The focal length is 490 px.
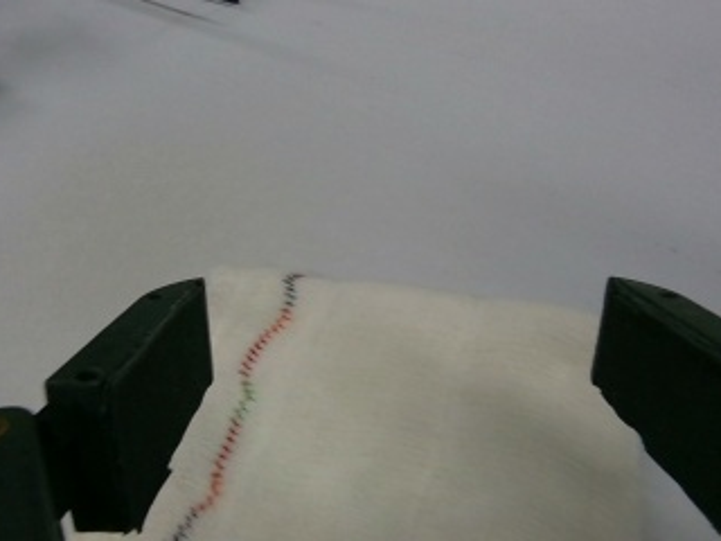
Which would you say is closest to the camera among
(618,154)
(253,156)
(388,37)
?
(618,154)

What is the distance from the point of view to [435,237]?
0.622 ft

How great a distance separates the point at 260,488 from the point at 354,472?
2.9cm

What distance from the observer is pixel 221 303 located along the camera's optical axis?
0.19 meters

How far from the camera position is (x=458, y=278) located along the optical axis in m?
0.18

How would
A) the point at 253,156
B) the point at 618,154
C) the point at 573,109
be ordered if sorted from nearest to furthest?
the point at 618,154 → the point at 573,109 → the point at 253,156

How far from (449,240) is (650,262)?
6.8cm

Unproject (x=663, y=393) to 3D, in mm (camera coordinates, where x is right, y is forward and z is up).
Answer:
(49, 80, -20)

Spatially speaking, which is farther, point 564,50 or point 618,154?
point 564,50

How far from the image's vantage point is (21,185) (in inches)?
10.64

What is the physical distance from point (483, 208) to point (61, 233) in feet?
0.66

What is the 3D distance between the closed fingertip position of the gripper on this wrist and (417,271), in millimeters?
71

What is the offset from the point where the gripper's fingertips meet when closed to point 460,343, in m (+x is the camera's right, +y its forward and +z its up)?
(0.025, 0.049, -0.018)

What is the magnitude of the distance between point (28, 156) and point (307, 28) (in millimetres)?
188

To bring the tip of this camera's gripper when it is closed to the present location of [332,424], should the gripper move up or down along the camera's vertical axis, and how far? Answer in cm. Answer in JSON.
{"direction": "down", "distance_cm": 4.2}

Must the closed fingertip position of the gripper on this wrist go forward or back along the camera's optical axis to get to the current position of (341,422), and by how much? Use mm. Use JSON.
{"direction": "forward", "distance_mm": 40}

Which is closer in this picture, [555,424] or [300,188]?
[555,424]

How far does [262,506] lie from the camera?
0.14 m

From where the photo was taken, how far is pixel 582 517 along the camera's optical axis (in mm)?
125

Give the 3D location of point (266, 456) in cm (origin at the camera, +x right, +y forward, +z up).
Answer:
(-2.9, 15.1, -5.7)

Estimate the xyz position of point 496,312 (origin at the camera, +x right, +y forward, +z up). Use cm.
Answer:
(4.6, 16.5, -1.4)

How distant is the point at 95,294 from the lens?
20.8 cm

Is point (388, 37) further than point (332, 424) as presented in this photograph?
Yes

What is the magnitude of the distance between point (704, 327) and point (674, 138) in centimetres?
15.5

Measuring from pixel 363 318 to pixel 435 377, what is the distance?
0.111 feet

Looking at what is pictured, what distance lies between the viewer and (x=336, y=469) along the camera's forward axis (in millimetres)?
144

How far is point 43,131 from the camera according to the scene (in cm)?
30.2
